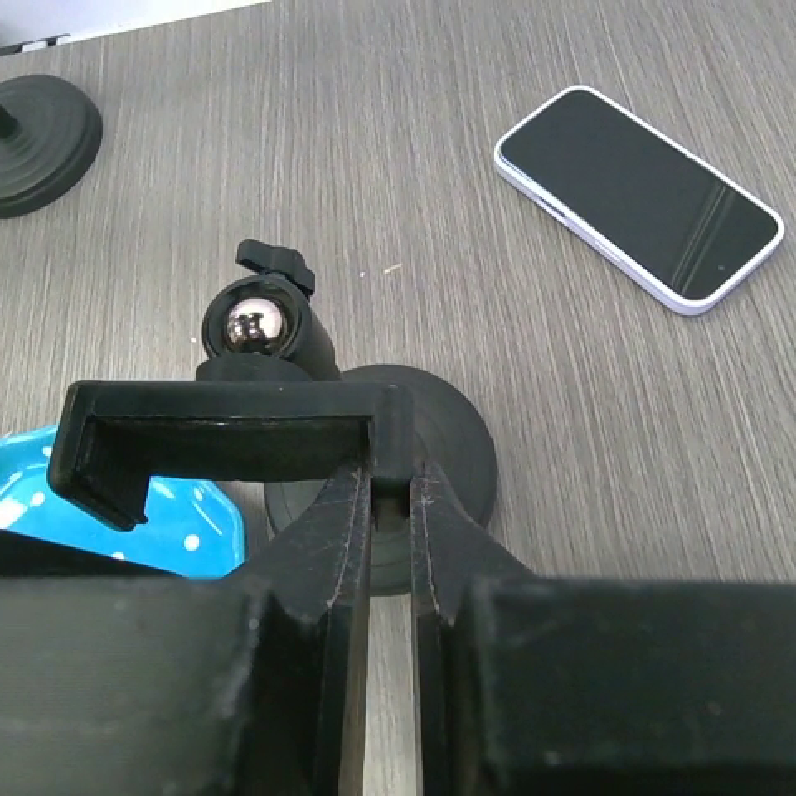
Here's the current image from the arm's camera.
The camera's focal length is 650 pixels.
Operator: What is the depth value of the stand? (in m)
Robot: 0.139 m
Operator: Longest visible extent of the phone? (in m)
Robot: 0.152 m
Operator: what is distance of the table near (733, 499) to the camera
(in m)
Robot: 0.292 m
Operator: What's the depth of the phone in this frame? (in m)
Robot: 0.345 m
